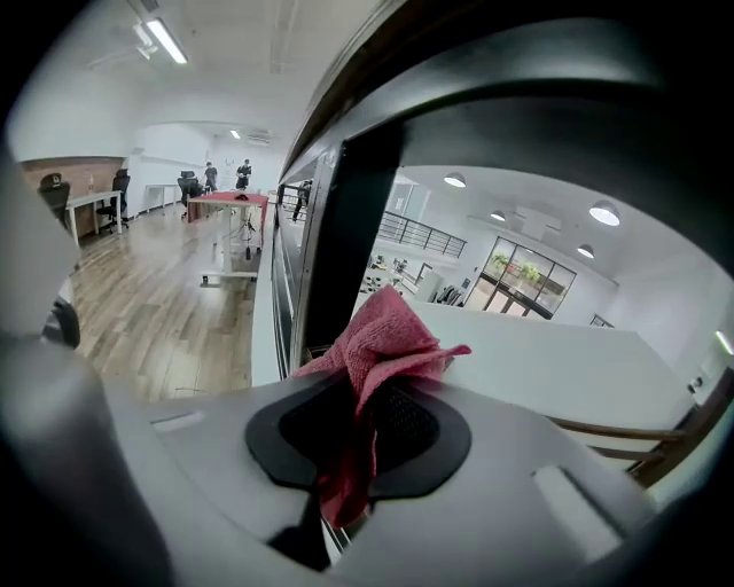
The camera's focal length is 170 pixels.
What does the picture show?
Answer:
A wide-angle gripper view shows a reddish cloth held in black jaws beside a dark frame, with a bright office with wooden flooring, desks and people in the background.
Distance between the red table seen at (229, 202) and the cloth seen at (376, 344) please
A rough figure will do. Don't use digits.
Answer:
One hundred forty-six centimetres
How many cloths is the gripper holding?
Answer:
The gripper is holding one cloth.
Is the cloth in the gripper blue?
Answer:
No, it's pinkish red.
